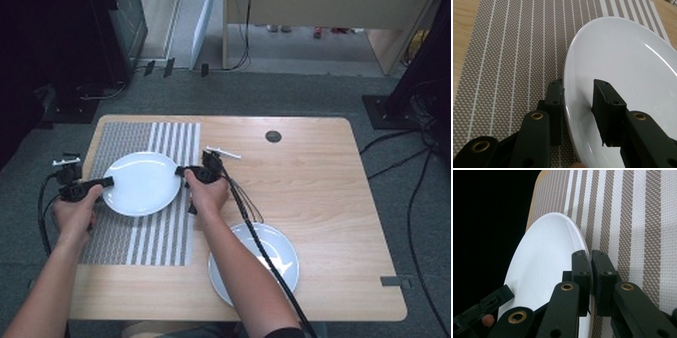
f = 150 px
<question>Which is at a greater distance from the camera, the surface at (581, 264) or the plate located at (543, 262)?</question>
<answer>plate located at (543, 262)</answer>
<question>Say the depth of the surface at (664, 262). Answer in millimetres.</question>
<answer>91</answer>
<question>Distance of the surface at (582, 185) from the lens? Answer in millimetres.</question>
<answer>197</answer>
<question>Checking: how far is the surface at (635, 177) from my camera right now? Answer in millimetres.</question>
<answer>125</answer>
